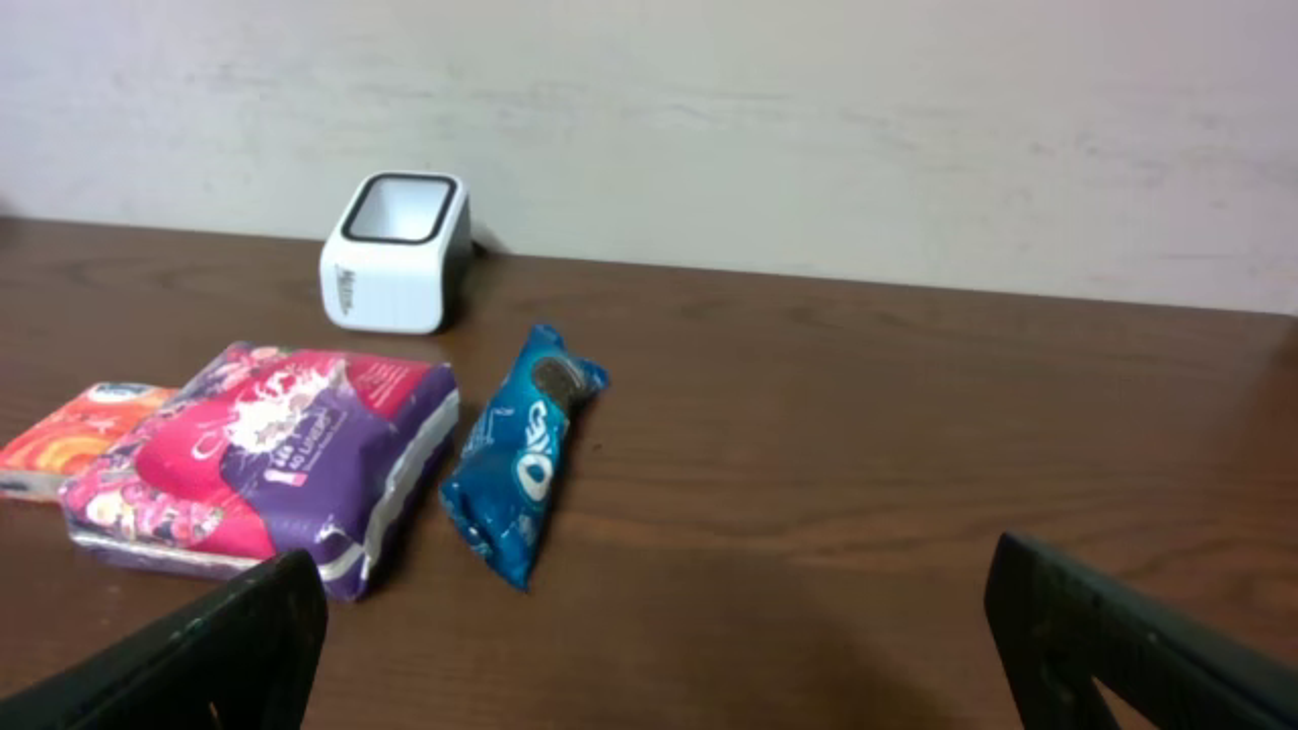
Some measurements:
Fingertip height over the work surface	164mm
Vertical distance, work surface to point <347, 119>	112mm
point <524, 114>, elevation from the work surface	125mm
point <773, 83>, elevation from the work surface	161mm
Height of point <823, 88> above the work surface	160mm
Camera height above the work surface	244mm
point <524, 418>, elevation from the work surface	29mm
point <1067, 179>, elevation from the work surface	104mm
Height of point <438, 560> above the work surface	0mm
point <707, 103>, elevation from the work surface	143mm
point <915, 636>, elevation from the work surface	0mm
